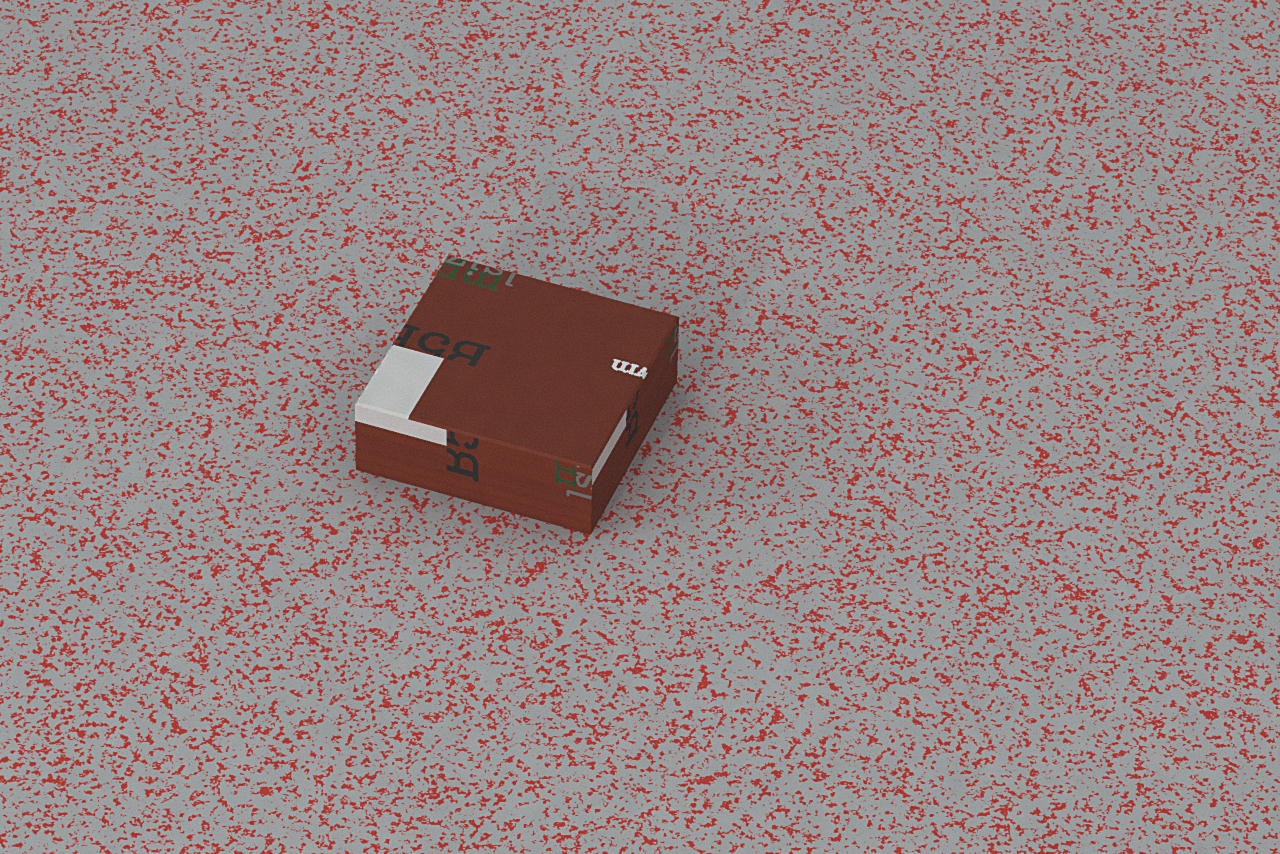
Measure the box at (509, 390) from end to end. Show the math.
Real size ~ 8.5 cm
Endpoints: (385, 356), (649, 429)
Apparent size = sqrt((649 - 385)**2 + (429 - 356)**2) = 274 px
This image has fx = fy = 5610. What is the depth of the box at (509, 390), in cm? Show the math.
Distance from the camera = focal length * real size / apparent size = 5610 * 8.5 / 274 = 174.0 cm
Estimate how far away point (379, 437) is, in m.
1.730
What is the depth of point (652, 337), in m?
1.750
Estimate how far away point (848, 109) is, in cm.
188.1
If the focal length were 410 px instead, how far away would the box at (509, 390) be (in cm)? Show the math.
Distance from the camera = focal length * real size / apparent size = 410 * 8.5 / 274 = 12.7 cm
